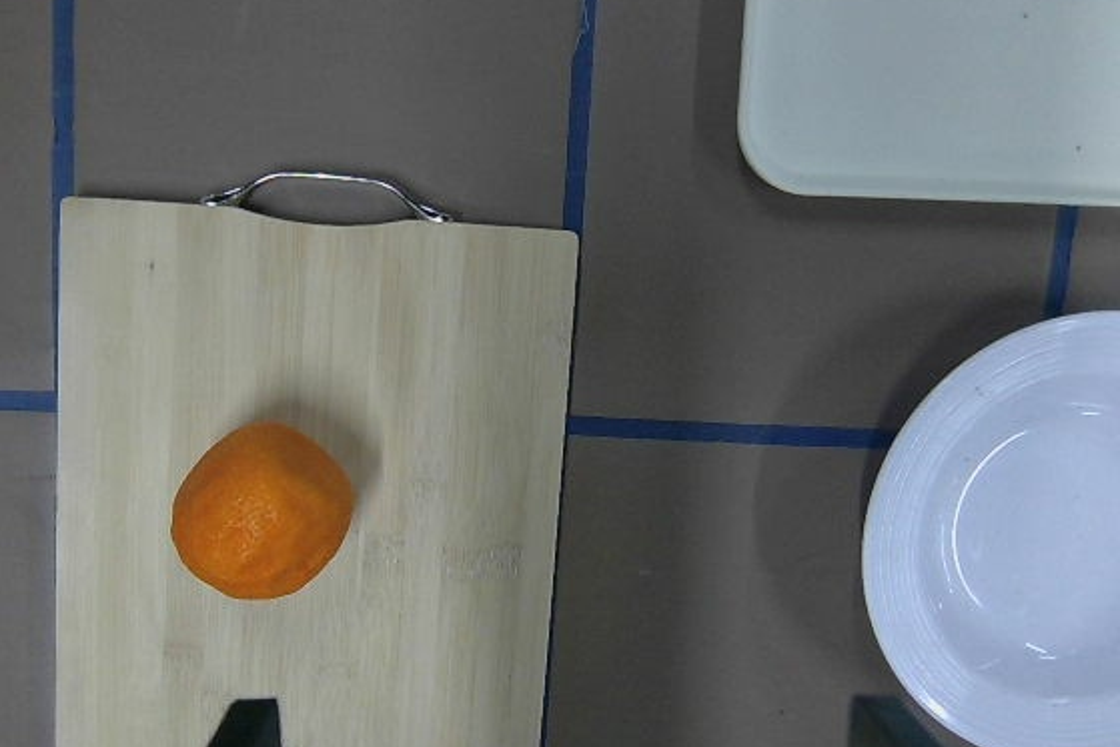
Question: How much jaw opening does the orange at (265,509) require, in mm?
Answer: 71

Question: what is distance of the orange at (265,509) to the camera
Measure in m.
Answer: 0.386

